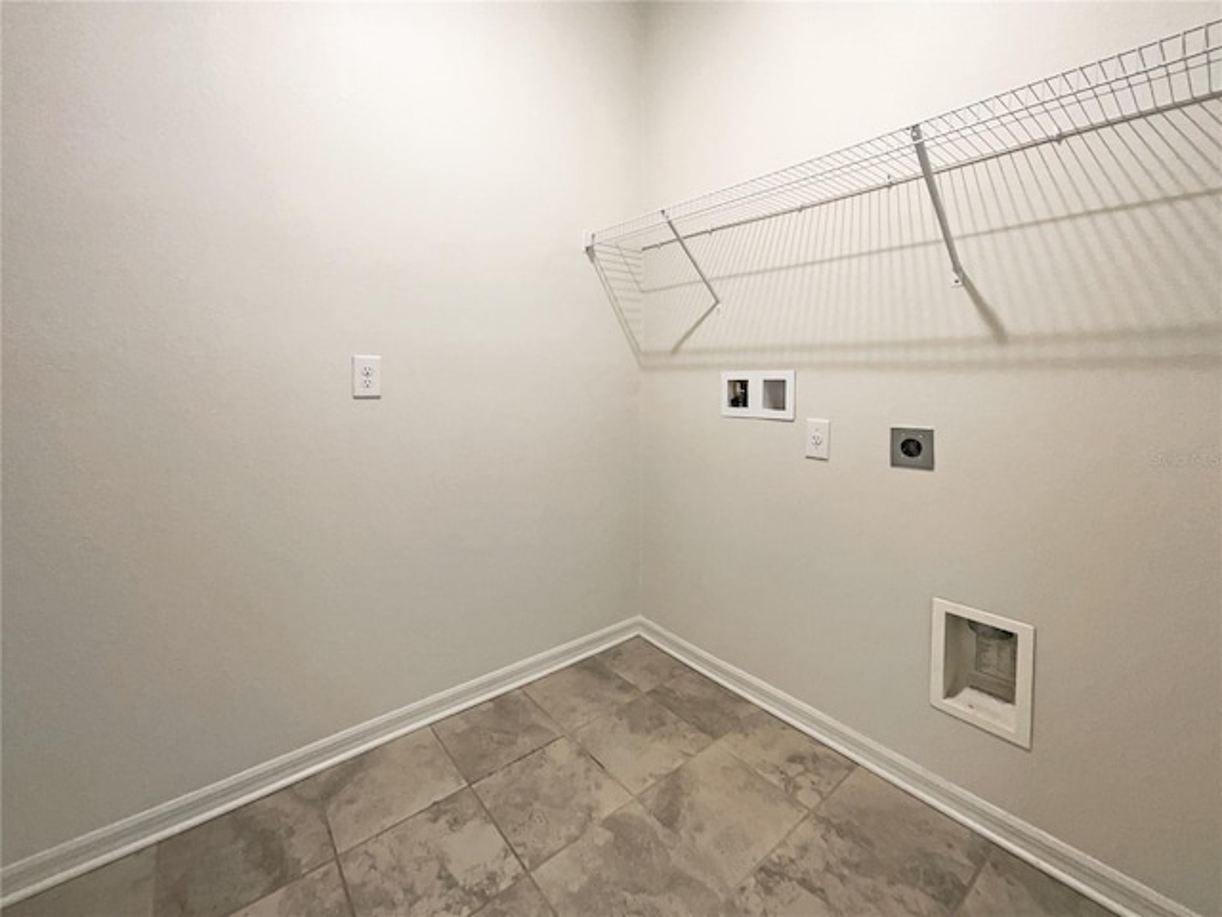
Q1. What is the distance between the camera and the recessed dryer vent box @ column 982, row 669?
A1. Approx. 4.5 ft.

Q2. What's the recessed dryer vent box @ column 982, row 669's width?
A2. Approx. 0.9 ft.

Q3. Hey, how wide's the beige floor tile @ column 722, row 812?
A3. Approx. 1.0 ft.

